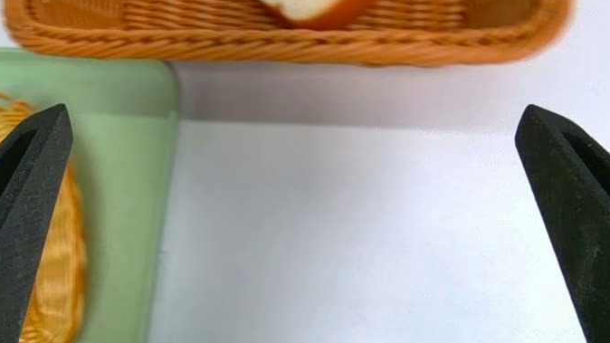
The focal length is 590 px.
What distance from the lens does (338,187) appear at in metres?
0.357

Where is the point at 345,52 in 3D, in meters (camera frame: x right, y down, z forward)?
(0.018, -0.057, 0.283)

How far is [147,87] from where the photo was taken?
38.0 cm

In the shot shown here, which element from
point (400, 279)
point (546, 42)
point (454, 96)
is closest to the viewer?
point (546, 42)

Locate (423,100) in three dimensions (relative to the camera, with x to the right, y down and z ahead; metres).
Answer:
(0.070, -0.044, 0.365)

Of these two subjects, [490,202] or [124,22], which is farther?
[124,22]

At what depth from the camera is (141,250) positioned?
35.6cm

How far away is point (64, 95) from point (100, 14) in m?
0.063

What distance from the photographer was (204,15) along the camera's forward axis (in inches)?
15.08

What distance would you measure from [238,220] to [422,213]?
4.25 inches

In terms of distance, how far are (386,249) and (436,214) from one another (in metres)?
0.035

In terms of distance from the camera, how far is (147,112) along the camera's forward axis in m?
0.377

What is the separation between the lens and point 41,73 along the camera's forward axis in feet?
1.282

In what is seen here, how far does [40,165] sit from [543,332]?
29.9cm

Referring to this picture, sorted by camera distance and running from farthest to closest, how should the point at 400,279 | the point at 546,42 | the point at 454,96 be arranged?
the point at 454,96, the point at 400,279, the point at 546,42

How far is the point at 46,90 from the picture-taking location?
38.8cm

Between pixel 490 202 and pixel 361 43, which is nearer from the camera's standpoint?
pixel 361 43

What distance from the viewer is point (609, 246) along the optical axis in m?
0.092

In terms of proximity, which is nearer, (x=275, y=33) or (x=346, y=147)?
(x=275, y=33)

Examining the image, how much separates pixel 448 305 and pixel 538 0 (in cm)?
16.5

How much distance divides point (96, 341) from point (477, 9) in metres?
0.298

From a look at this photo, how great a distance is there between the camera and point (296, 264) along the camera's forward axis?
348 mm

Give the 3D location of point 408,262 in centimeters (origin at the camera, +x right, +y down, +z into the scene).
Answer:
(5.7, 5.1, 34.3)
